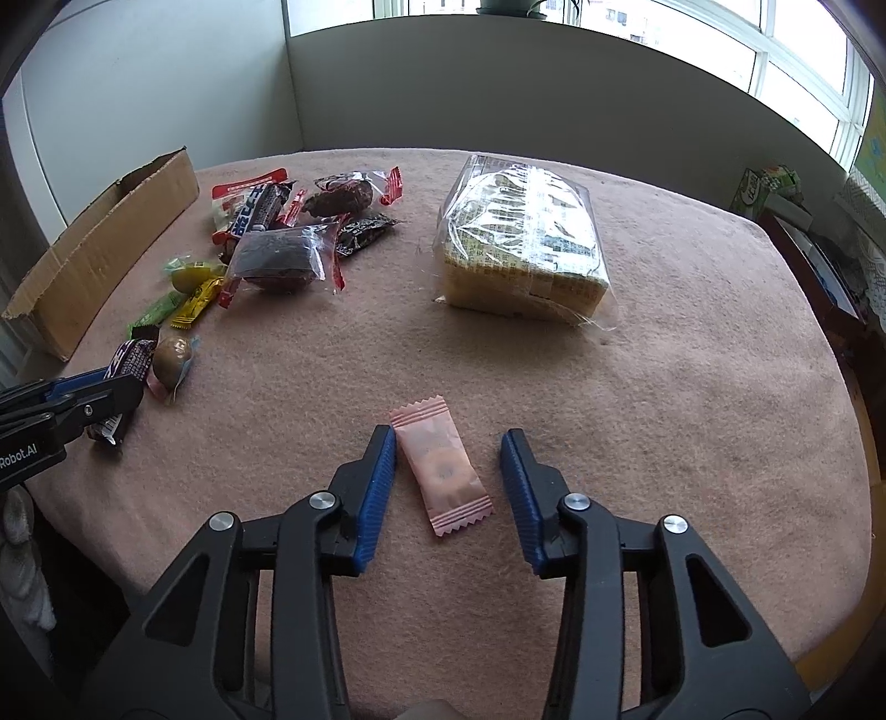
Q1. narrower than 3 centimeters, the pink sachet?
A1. yes

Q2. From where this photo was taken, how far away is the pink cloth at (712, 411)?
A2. approximately 12.4 centimeters

